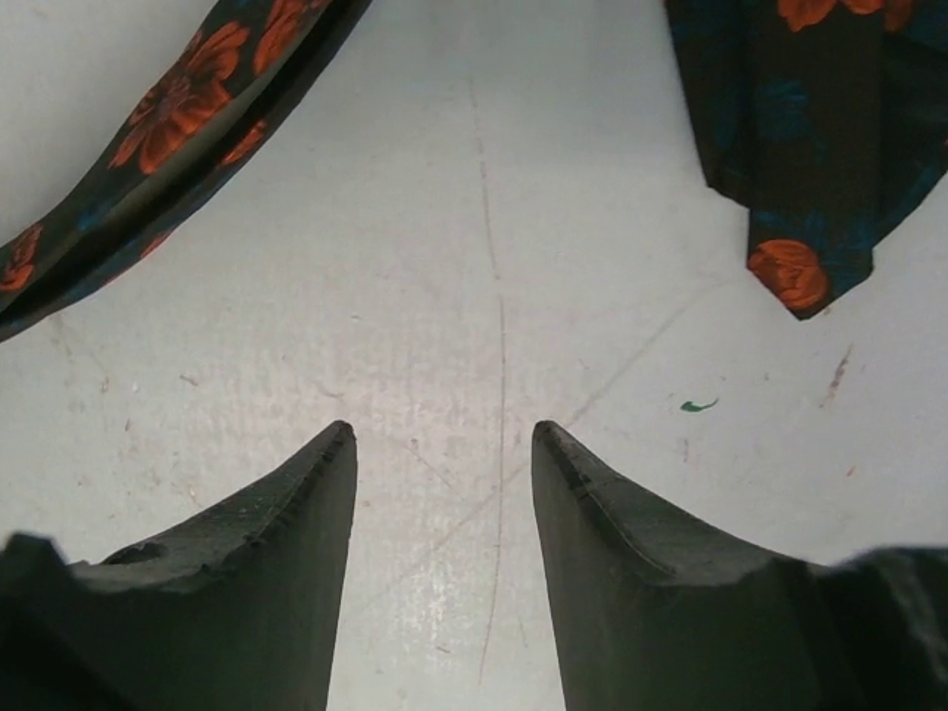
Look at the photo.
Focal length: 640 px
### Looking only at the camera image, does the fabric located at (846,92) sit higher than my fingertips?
yes

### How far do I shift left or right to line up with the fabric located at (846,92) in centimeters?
right by 10.6 cm

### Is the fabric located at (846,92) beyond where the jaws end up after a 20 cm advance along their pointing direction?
no

